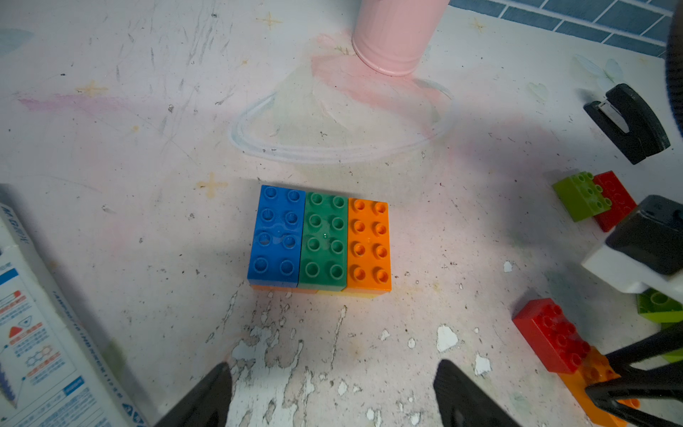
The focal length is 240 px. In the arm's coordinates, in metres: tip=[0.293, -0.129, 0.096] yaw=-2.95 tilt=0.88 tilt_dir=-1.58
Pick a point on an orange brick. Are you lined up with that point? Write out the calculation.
Orange brick: pixel (368, 276)
Where the gripper would land, going straight down: (306, 350)
Error right in the image ≈ 0.036 m
Error up in the image ≈ 0.044 m
Image right, in the arm's axes = (cos(yaw), sin(yaw)) = (cos(-2.95), sin(-2.95)) = (-0.982, -0.190)
Image up, in the arm's axes = (-sin(yaw), cos(yaw)) = (0.190, -0.982)
Move = error right × image right + error up × image up = 0.036 × (-0.982, -0.190) + 0.044 × (0.190, -0.982) = (-0.027, -0.050) m
New position = tip + move = (0.293, -0.129) + (-0.027, -0.050) = (0.266, -0.179) m
Length of the move = √((-0.027)² + (-0.050)²) = 0.057 m
Lined up (within 0.02 m)? 0.057 ≥ 0.02, so no
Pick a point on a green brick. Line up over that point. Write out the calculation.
Green brick: pixel (326, 211)
Where the gripper would land, going straight down: (306, 350)
Error right in the image ≈ 0.007 m
Error up in the image ≈ 0.087 m
Image right, in the arm's axes = (cos(yaw), sin(yaw)) = (cos(-2.95), sin(-2.95)) = (-0.982, -0.190)
Image up, in the arm's axes = (-sin(yaw), cos(yaw)) = (0.190, -0.982)
Move = error right × image right + error up × image up = 0.007 × (-0.982, -0.190) + 0.087 × (0.190, -0.982) = (0.010, -0.087) m
New position = tip + move = (0.293, -0.129) + (0.010, -0.087) = (0.303, -0.216) m
Length of the move = √(0.010² + (-0.087)²) = 0.088 m
Lined up before moving (within 0.02 m)? 0.088 ≥ 0.02, so no
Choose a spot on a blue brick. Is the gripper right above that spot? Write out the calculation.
Blue brick: pixel (278, 230)
Where the gripper would land, going straight down: (306, 350)
Error right in the image ≈ -0.026 m
Error up in the image ≈ 0.071 m
Image right, in the arm's axes = (cos(yaw), sin(yaw)) = (cos(-2.95), sin(-2.95)) = (-0.982, -0.190)
Image up, in the arm's axes = (-sin(yaw), cos(yaw)) = (0.190, -0.982)
Move = error right × image right + error up × image up = -0.026 × (-0.982, -0.190) + 0.071 × (0.190, -0.982) = (0.039, -0.065) m
New position = tip + move = (0.293, -0.129) + (0.039, -0.065) = (0.332, -0.194) m
Length of the move = √(0.039² + (-0.065)²) = 0.076 m
Lined up (within 0.02 m)? 0.076 ≥ 0.02, so no
